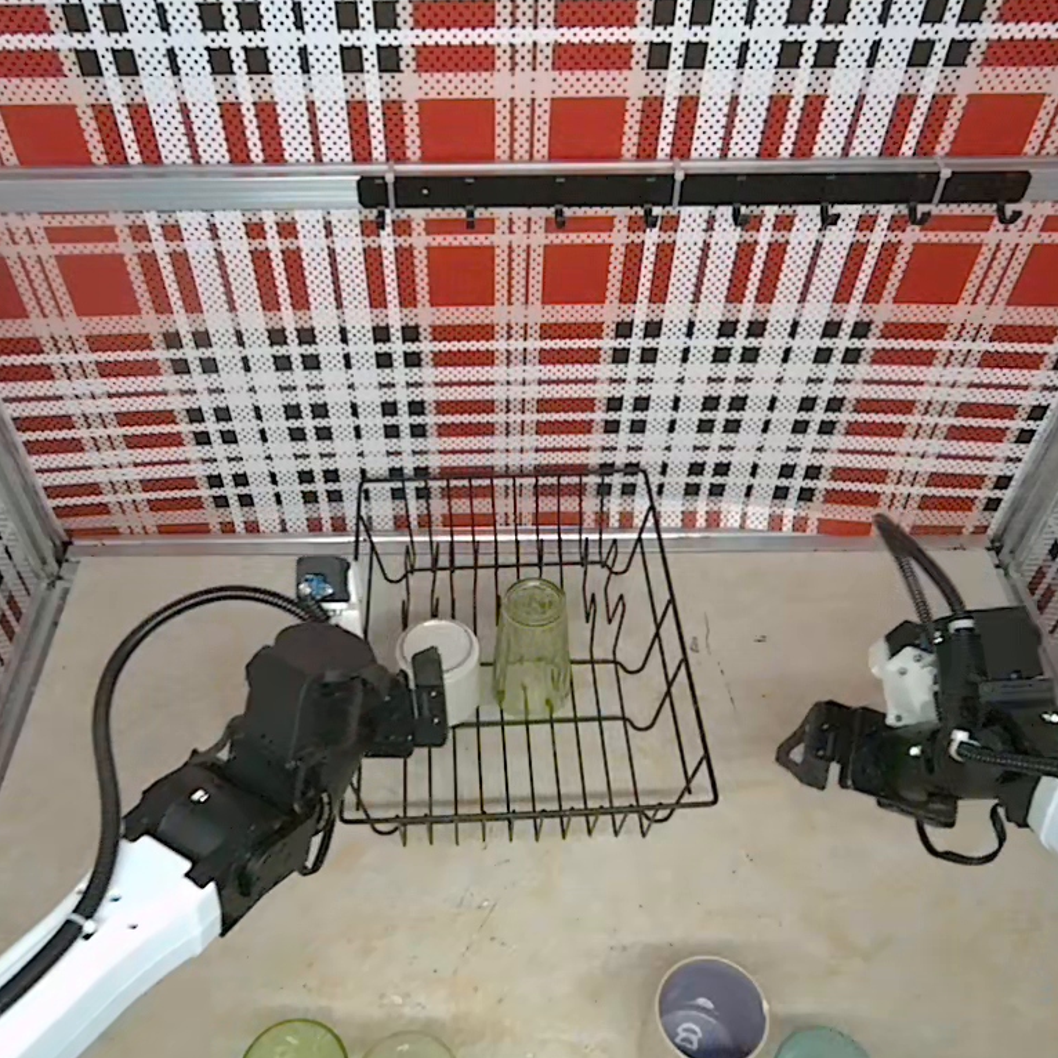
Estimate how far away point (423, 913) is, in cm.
93.5
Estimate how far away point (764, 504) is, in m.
1.27
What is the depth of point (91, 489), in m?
1.22
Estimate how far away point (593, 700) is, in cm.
105.6
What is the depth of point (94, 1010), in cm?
47.6
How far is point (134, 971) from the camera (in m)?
0.49
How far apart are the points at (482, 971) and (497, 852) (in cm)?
11.5
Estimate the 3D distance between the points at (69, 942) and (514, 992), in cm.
49.6
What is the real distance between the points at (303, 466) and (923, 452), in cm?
73.3
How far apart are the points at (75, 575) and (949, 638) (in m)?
0.97
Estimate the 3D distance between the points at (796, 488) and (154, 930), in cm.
98.1
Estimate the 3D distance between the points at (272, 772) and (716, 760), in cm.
45.9
